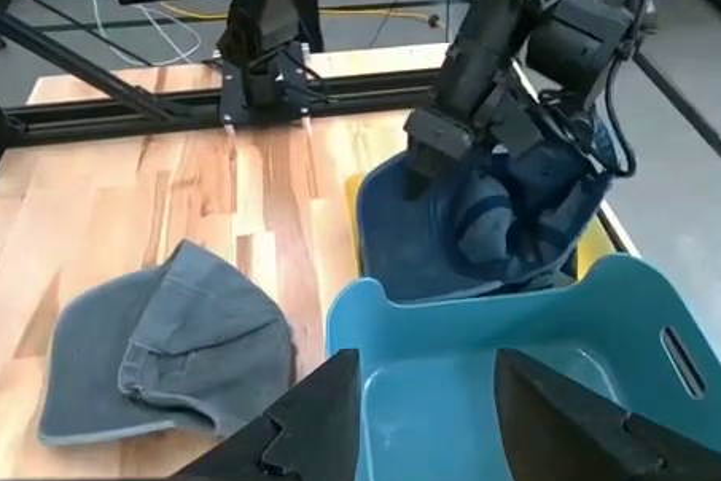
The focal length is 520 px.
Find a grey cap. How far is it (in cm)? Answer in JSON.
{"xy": [174, 336], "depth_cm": 49.2}
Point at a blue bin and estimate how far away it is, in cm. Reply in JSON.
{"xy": [588, 327], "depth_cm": 48.0}
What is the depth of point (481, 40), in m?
0.423
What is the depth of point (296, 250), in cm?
58.7
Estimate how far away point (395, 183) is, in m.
0.523
